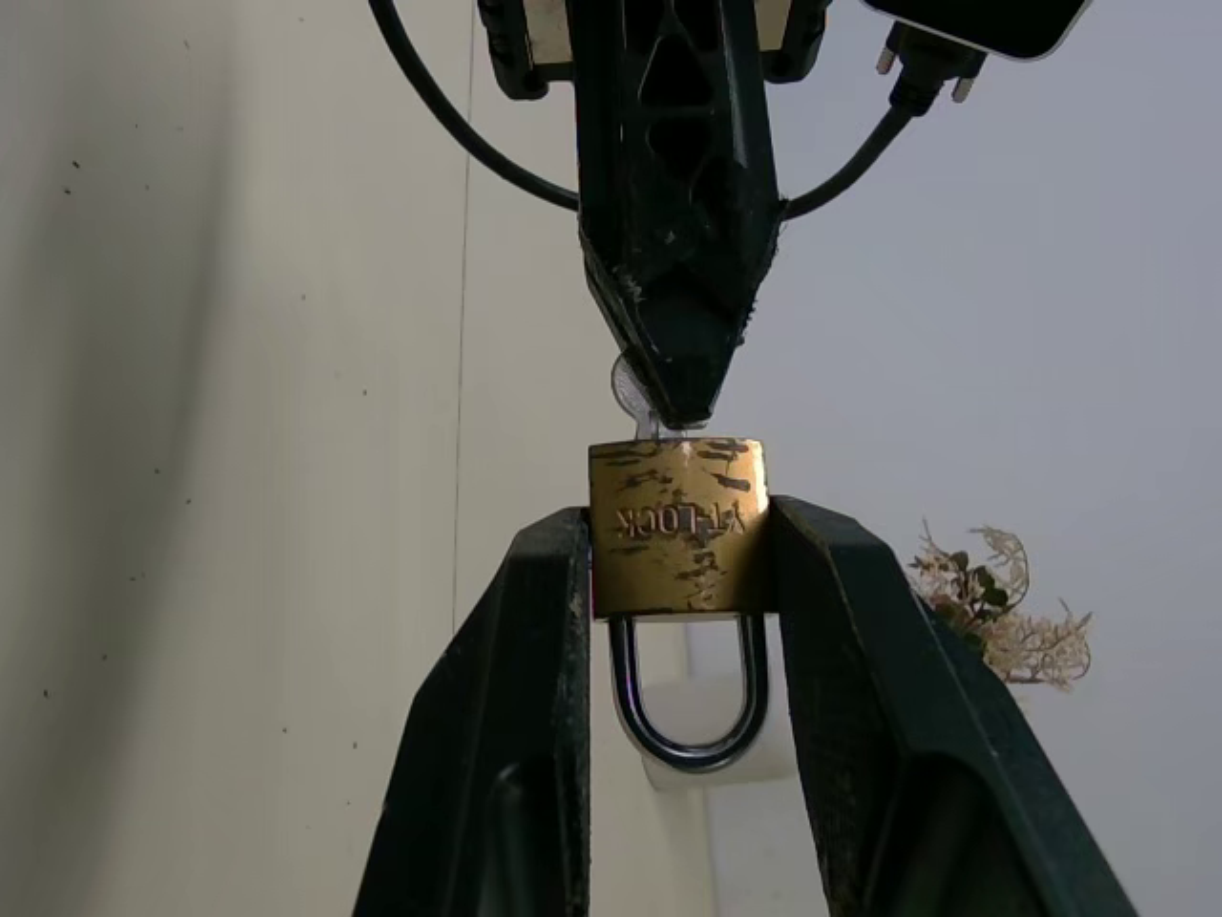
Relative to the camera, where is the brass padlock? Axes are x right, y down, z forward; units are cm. (1.0, 0.9, 9.5)
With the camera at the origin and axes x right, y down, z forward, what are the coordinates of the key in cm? (0.4, -1.0, 10.7)
